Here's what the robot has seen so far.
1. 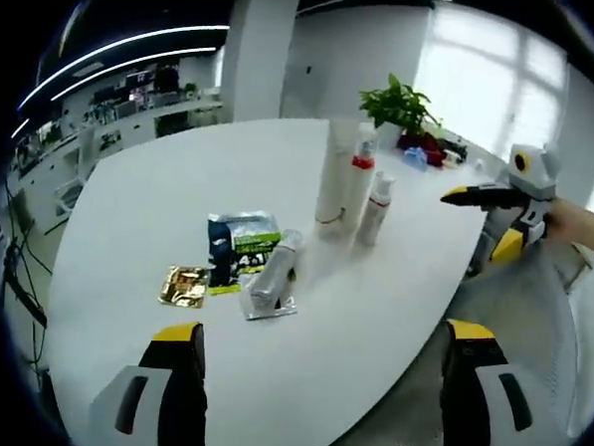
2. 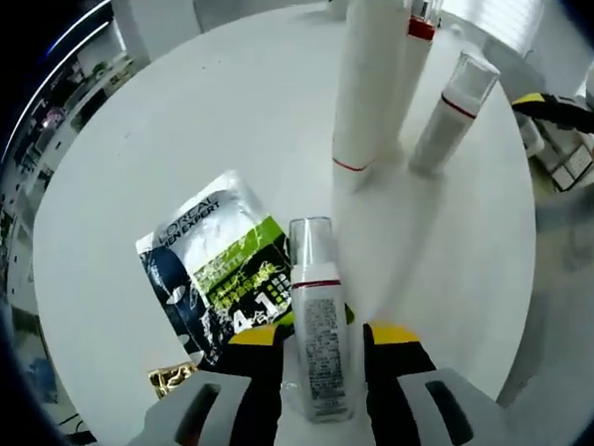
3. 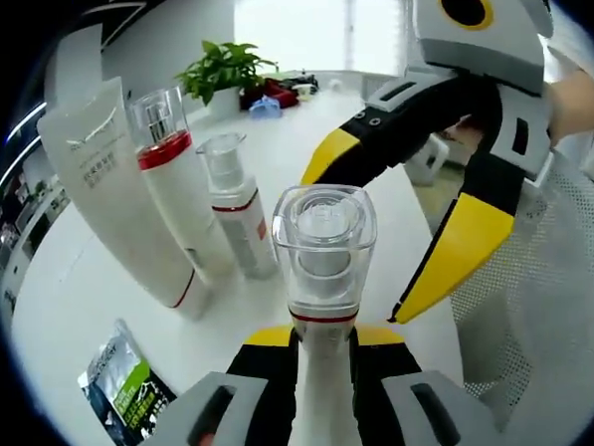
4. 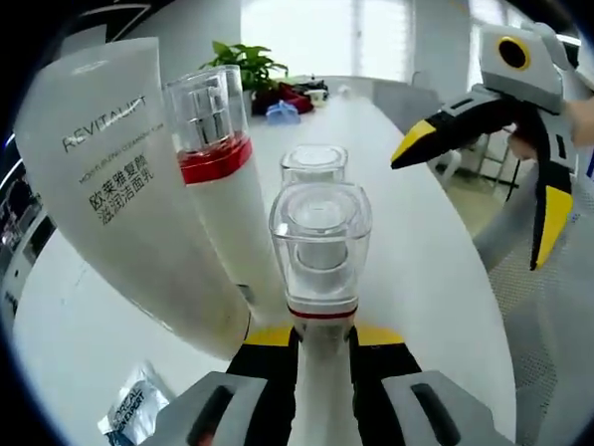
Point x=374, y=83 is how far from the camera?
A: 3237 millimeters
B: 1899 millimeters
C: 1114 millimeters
C
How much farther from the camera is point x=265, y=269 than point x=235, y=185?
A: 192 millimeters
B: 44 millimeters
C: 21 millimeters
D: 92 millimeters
B
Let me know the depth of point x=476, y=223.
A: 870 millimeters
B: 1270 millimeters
B
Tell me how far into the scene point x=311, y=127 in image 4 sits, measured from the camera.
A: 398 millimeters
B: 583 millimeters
B
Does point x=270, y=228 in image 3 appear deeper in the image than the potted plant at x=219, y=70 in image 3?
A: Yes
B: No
B
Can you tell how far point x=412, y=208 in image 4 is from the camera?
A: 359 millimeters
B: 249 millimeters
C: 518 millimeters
B
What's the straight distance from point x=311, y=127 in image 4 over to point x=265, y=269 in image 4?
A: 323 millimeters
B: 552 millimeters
B
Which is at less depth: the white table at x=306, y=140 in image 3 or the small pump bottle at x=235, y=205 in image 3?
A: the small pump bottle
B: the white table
A
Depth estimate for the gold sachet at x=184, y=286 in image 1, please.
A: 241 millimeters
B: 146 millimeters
A
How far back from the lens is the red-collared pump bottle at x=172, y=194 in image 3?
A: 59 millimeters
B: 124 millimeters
B
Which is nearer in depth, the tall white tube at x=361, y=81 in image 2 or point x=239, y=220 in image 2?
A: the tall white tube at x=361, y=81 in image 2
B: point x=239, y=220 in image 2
A
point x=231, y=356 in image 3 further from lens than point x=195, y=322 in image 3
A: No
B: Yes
A
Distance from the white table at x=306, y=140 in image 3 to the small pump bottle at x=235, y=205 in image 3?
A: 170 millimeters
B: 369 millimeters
B
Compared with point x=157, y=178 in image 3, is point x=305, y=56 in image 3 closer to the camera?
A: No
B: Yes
A
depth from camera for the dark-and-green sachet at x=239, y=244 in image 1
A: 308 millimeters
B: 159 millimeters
A
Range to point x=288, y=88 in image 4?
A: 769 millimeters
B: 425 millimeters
A
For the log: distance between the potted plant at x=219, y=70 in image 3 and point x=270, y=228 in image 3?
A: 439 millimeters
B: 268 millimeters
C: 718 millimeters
C
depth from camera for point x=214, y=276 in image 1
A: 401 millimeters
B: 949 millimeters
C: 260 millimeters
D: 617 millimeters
C
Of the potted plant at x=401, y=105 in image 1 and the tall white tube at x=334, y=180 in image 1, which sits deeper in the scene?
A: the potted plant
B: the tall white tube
A
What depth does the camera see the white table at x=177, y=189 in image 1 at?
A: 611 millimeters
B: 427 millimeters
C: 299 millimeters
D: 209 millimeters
B
